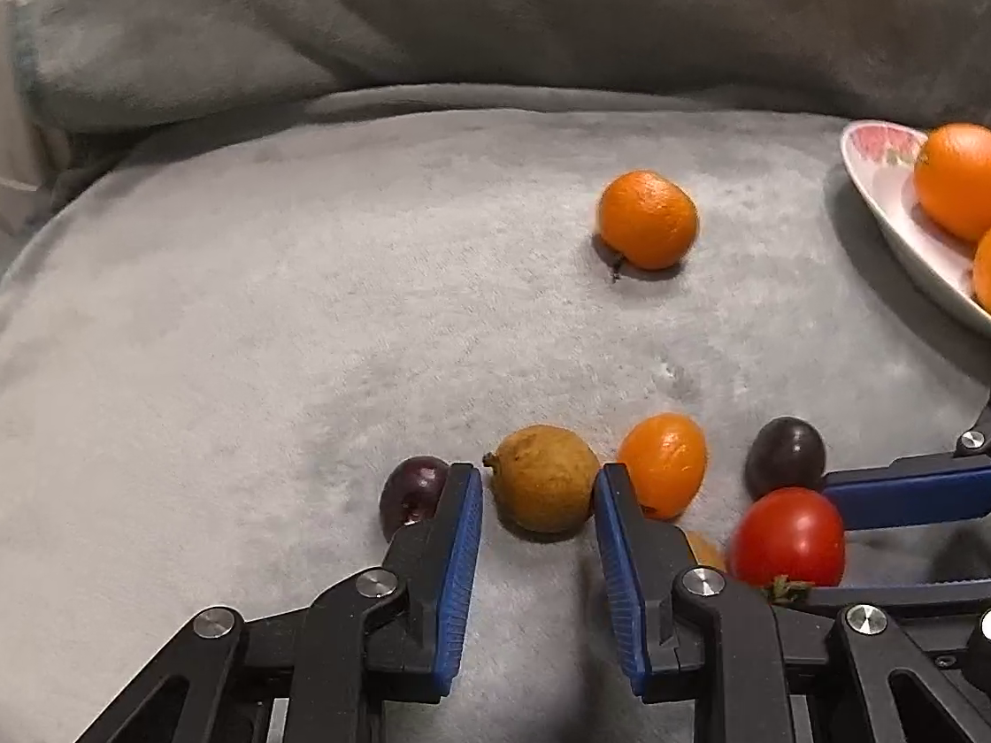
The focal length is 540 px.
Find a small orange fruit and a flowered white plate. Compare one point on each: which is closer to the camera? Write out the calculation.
Small orange fruit: at (646, 217), depth ≈ 17.8 cm
Flowered white plate: at (878, 153), depth ≈ 24.8 cm
Compare the depths: 17.8 < 24.8
Answer: small orange fruit
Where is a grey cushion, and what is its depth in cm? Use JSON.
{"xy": [209, 361], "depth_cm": 15.3}
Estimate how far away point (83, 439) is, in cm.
12.8
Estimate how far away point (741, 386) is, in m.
0.17
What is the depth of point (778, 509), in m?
0.12
